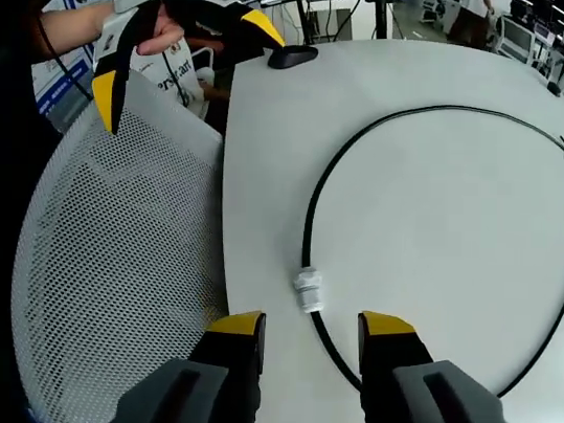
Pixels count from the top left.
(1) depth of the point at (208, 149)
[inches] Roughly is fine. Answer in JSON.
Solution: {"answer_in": 11}
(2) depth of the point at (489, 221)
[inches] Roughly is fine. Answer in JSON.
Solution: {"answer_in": 6}
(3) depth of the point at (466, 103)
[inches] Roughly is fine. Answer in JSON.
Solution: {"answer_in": 9}
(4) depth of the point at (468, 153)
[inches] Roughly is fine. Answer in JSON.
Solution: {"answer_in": 7}
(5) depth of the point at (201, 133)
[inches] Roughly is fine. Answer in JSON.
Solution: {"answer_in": 10}
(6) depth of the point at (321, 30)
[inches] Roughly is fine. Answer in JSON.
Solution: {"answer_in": 80}
